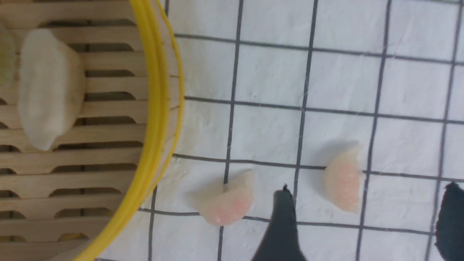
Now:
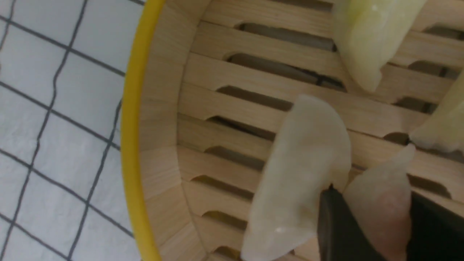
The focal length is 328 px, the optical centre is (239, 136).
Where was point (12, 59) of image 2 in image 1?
out of view
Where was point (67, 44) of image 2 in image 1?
out of view
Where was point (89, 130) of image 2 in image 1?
out of view
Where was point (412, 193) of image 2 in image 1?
on the gripper
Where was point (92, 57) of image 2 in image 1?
out of view
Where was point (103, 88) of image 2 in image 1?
out of view
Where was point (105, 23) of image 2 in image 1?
out of view
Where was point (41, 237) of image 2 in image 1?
out of view
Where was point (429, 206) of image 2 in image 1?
on the gripper
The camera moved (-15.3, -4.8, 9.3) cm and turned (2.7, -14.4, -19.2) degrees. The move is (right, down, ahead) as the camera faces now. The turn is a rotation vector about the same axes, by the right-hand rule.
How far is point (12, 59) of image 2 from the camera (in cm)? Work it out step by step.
In image 1: out of view, so can't triangulate
Estimated depth: about 21.7 cm
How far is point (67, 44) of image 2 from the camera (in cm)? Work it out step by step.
In image 1: out of view, so can't triangulate
Estimated depth: about 20.4 cm
